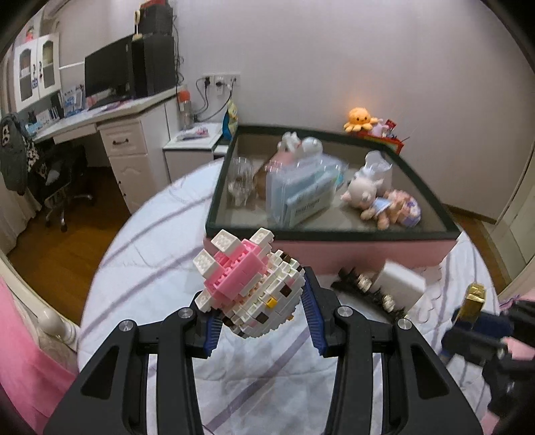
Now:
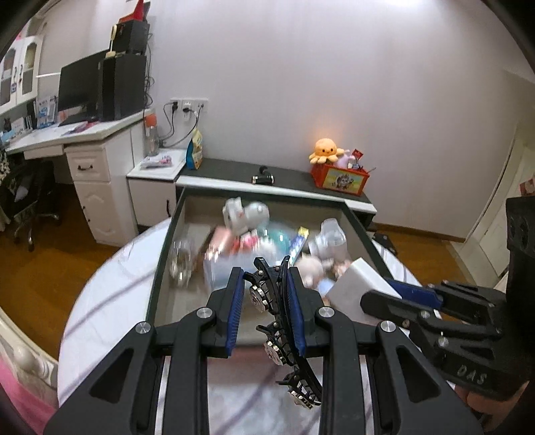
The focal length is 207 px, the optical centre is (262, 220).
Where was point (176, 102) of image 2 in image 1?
[208, 77]
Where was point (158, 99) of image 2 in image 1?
[189, 76]
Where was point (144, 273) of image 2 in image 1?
[198, 198]
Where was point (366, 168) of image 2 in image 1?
[399, 137]
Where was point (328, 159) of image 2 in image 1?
[362, 127]
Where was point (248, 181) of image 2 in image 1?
hidden
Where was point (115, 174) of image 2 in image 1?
[151, 146]
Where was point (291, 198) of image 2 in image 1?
[338, 136]
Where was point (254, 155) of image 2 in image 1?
[289, 125]
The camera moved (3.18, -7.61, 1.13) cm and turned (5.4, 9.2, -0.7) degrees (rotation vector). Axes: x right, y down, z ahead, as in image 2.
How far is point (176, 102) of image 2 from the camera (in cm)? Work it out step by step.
In image 1: (208, 77)
Lens distortion: too large to triangulate
Depth by eye ≈ 104.9 cm
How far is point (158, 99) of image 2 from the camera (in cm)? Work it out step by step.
In image 1: (189, 76)
Lens distortion: too large to triangulate
Depth by eye ≈ 103.0 cm
